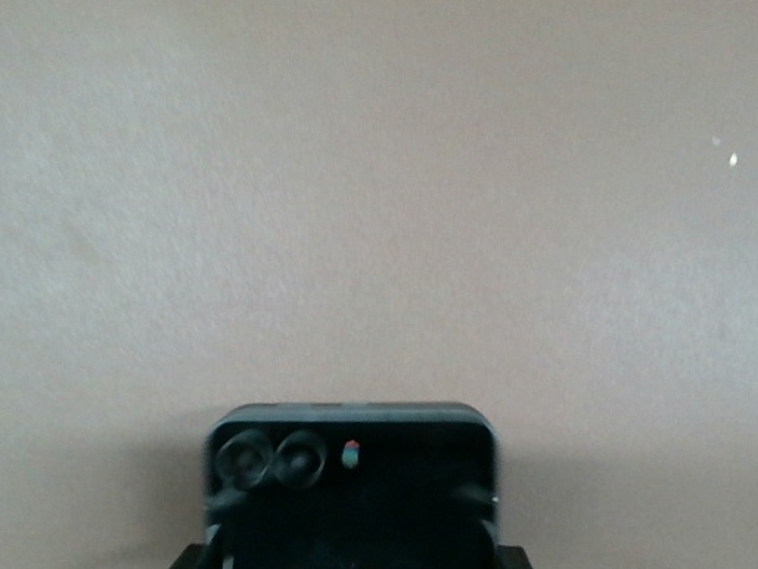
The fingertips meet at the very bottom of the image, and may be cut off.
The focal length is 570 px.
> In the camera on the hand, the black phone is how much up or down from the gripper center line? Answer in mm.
Up: 29 mm
